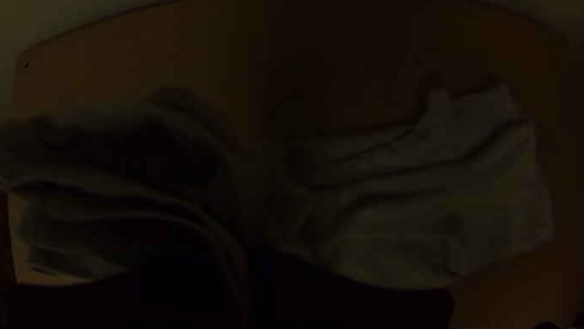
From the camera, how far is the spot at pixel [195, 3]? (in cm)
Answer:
Seen from the camera, the spot at pixel [195, 3] lies at a depth of 30.5 cm.
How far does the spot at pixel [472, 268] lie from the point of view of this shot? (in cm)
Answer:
Looking through the camera, the spot at pixel [472, 268] is about 25.7 cm away.
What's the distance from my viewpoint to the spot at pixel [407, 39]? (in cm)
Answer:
The spot at pixel [407, 39] sits 34.0 cm from the camera.
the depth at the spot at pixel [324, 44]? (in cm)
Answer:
From the lens, the spot at pixel [324, 44] is about 31.7 cm away.
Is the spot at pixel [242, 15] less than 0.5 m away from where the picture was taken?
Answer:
Yes
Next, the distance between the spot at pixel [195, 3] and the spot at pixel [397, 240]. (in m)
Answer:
In the real scene, the spot at pixel [195, 3] and the spot at pixel [397, 240] are separated by 0.338 m, point to point.
